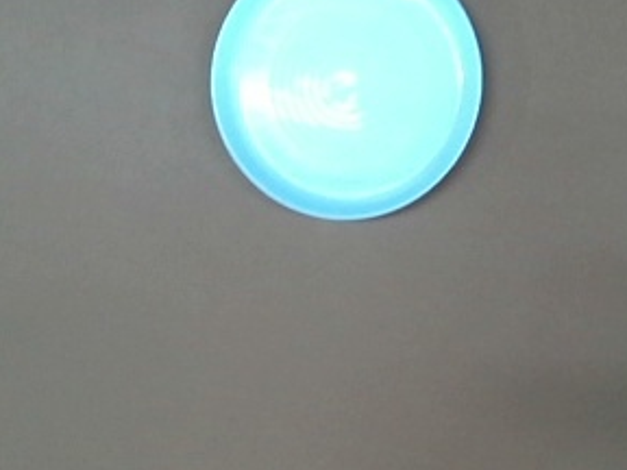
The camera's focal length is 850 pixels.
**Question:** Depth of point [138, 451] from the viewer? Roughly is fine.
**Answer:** approx. 64 centimeters

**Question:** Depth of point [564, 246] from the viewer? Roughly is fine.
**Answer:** approx. 58 centimeters

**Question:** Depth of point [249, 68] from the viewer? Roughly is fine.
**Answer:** approx. 60 centimeters

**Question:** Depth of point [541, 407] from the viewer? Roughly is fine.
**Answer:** approx. 59 centimeters

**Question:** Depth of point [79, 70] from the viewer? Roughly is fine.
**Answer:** approx. 63 centimeters

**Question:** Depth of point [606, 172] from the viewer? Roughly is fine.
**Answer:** approx. 57 centimeters

